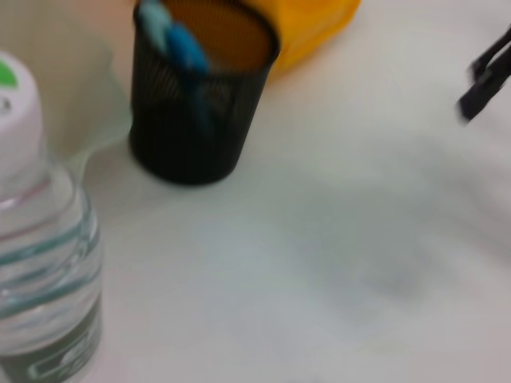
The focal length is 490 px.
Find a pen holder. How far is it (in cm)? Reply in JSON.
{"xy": [200, 104], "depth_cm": 27.4}
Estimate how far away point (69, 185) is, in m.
0.153
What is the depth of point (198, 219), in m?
0.316
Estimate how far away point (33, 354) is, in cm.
17.7
